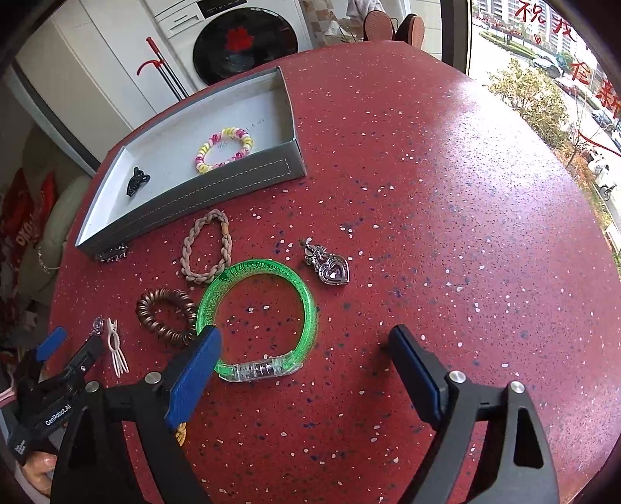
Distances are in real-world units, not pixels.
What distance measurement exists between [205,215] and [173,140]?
0.20m

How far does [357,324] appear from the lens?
12.7cm

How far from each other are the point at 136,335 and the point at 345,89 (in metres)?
0.34

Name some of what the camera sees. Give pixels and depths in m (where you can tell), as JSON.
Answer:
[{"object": "green bangle", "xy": [255, 321]}, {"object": "brown coil band", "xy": [165, 316]}, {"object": "silver star clip", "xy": [111, 254], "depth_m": 0.203}, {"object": "grey tray", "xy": [186, 205], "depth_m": 0.183}, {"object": "heart brooch", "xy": [330, 264], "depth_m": 0.141}, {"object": "pink-yellow coil band", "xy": [224, 149]}]

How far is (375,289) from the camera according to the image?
13.2cm

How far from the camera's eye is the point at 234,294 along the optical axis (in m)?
0.15

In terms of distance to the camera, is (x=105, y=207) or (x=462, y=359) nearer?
(x=462, y=359)

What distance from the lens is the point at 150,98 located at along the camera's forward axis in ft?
2.65

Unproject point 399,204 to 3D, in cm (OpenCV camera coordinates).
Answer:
(6.5, -4.1, 15.1)

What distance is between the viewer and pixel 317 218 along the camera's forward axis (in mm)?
161

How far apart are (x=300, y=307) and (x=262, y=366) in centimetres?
4.1

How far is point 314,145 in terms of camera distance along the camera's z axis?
195 mm

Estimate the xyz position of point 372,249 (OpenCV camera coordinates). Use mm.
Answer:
(42, -10, 143)

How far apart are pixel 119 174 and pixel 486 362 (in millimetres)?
478

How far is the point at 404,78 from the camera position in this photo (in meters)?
0.23

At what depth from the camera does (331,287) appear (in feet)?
0.46

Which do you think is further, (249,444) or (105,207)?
(105,207)

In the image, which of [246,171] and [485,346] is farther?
[246,171]
